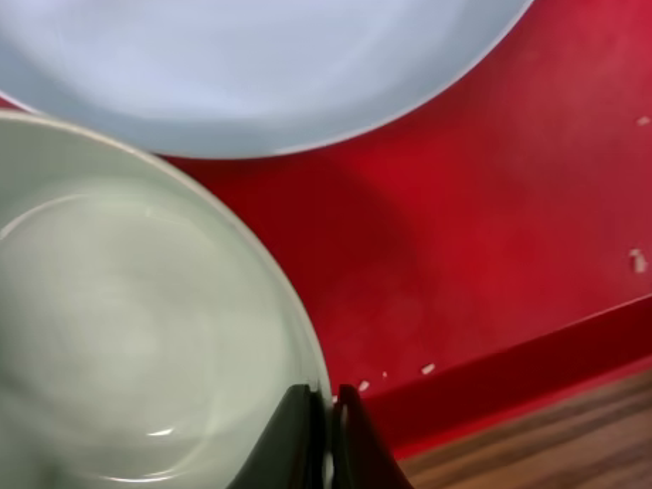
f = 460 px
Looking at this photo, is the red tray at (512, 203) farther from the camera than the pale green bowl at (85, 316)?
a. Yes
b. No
a
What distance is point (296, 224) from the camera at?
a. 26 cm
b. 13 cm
b
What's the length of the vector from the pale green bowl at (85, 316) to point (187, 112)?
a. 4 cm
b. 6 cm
b
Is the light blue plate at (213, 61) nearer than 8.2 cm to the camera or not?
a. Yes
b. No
b
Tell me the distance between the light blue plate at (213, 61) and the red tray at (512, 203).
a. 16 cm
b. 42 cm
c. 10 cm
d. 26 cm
c
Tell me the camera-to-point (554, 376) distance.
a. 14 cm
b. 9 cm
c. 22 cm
a
